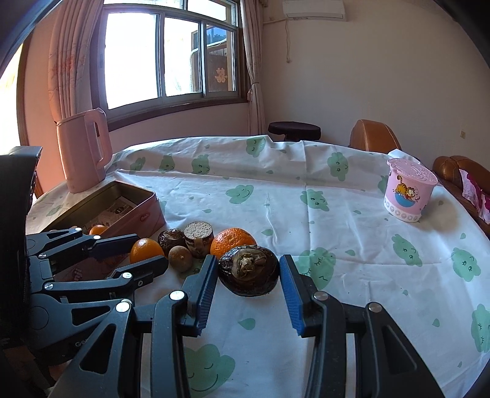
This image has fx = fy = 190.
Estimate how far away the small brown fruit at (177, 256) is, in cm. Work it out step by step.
Physical span: about 2.7 cm
Opposite edges: (170, 249), (190, 268)
Apparent span = sqrt((190 - 170)^2 + (268 - 249)^2) = 28 px
Depth = focal length * physical span / apparent span = 190 * 2.7 / 28 = 18.3 cm
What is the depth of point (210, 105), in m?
1.61
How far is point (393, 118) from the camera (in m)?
1.51
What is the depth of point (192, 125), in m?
1.51
